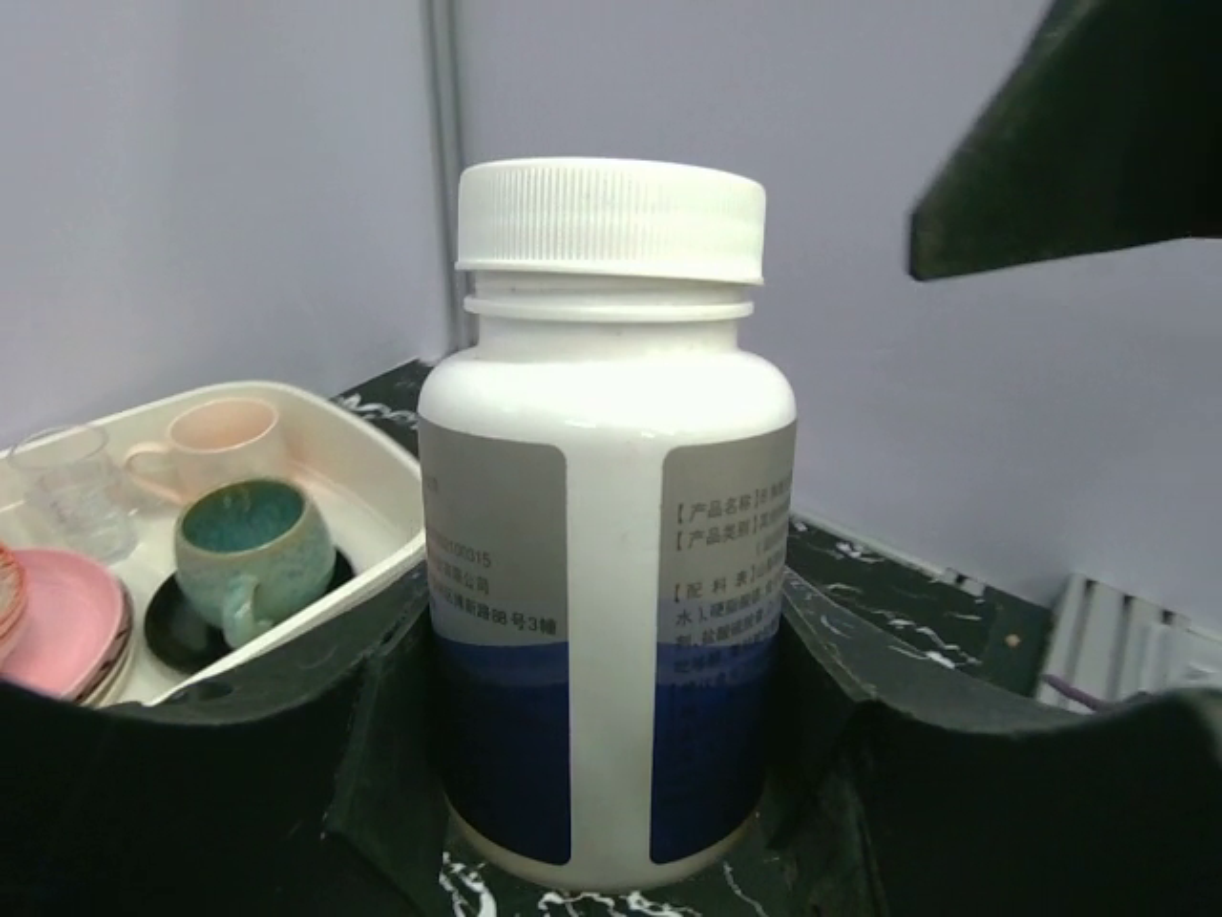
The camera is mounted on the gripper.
<question>From the image, estimate how long the white cap seen at (x=625, y=218) really is.</question>
<answer>36mm.</answer>
<question>How far off is the white bottle seen at (x=608, y=444) from whoever took this picture?</question>
<answer>78mm.</answer>
<question>How wide does the white cap seen at (x=625, y=218) measure?</question>
<answer>12mm.</answer>
